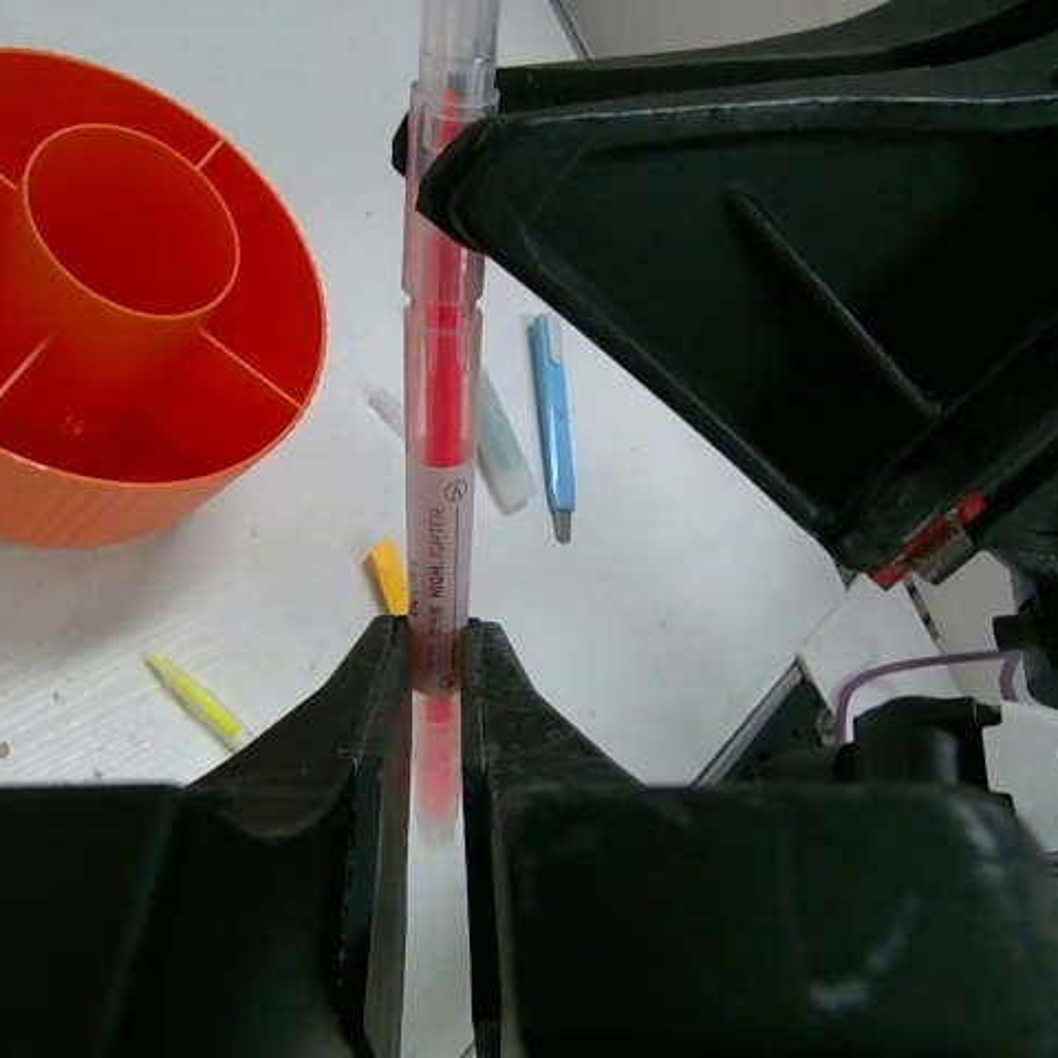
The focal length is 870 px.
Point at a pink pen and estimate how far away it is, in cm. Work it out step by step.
Location: (446, 397)
Endpoints: (405, 407), (478, 412)
Apparent size = sqrt((478 - 405)^2 + (412 - 407)^2) = 73 px
Physical size ≈ 1.0 cm
Depth = focal length * physical size / apparent size = 870 * 1.0 / 73 = 11.9 cm
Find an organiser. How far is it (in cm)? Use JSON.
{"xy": [78, 309], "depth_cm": 23.7}
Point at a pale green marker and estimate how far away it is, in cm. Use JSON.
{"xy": [499, 452], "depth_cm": 48.3}
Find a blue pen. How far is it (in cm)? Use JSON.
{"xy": [549, 422], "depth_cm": 50.8}
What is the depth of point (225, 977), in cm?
4.7
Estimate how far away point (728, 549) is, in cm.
60.0
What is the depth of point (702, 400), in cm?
11.9
